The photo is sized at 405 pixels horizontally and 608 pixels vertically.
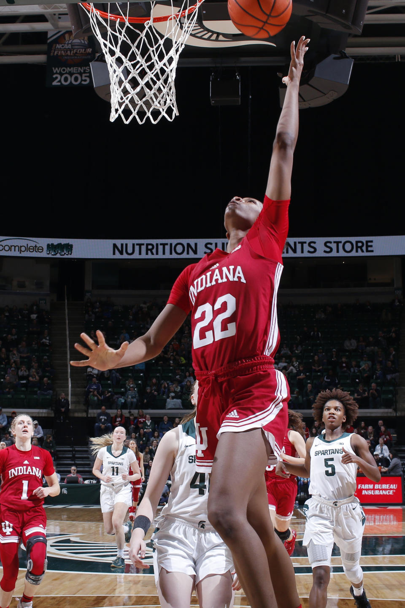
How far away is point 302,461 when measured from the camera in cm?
667

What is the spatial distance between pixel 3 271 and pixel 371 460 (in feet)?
77.3

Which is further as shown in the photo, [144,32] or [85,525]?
[85,525]

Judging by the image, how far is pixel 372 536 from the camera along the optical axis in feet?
36.2

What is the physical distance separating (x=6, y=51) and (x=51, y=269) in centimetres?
1047

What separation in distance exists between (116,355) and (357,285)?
82.9 feet

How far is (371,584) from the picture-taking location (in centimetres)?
734

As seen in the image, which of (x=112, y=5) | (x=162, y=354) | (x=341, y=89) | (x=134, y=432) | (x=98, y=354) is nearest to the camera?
(x=98, y=354)

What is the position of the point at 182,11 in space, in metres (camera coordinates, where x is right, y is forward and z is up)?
(-0.26, 7.68, 3.76)

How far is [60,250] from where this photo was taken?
72.4 ft

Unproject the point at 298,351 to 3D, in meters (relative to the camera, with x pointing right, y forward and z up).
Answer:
(3.55, 22.12, -1.76)

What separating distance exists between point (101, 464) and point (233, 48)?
7.84 meters

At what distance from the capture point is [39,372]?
21.6 metres

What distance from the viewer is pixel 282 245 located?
2.81 metres

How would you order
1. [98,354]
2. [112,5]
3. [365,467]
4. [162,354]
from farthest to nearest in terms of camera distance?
[162,354] → [112,5] → [365,467] → [98,354]

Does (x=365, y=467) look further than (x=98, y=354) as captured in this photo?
Yes

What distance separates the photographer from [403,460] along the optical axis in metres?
17.7

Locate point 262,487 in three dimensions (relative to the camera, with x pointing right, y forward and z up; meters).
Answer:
(0.26, 2.58, -0.79)

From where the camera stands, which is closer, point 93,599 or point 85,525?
point 93,599

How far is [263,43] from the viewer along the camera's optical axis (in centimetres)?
1088

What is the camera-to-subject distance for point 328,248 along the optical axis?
70.3 ft

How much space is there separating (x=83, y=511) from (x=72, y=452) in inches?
139

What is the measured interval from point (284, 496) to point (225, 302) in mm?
5516
